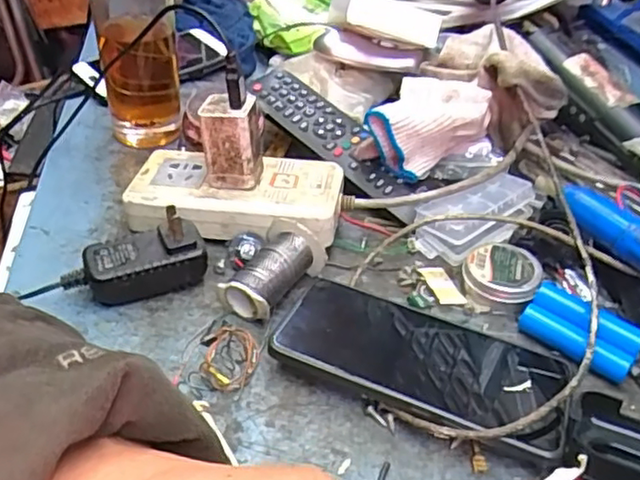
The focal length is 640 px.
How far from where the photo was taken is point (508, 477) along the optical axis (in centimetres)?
32.5

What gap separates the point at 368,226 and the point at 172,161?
0.154 m

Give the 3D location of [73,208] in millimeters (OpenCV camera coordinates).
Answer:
(-186, -24, 480)

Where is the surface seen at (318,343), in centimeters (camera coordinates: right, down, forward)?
(-0.1, 5.9, 36.2)

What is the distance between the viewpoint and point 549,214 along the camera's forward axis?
0.462m

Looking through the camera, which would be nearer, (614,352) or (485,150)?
(614,352)

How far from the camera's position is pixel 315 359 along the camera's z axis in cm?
35.1

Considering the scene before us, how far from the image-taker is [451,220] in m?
0.425

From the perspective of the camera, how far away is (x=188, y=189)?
1.461 feet

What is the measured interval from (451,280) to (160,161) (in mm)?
228

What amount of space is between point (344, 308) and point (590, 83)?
322 mm

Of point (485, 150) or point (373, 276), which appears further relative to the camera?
point (485, 150)

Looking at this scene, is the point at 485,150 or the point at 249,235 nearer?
the point at 249,235

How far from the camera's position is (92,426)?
0.628 feet

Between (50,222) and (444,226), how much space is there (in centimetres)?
28.2

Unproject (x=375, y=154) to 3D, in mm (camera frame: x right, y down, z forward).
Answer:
(42, -64, 482)

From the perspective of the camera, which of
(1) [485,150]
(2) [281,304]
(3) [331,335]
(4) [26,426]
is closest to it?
(4) [26,426]

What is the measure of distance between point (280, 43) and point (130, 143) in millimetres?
194

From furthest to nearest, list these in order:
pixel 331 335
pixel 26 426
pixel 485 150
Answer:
1. pixel 485 150
2. pixel 331 335
3. pixel 26 426

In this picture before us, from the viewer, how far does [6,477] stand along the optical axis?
0.181 m

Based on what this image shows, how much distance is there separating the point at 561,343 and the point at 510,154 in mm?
155

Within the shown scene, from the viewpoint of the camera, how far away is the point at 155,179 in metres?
0.457

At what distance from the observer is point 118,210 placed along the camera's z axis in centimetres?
47.8
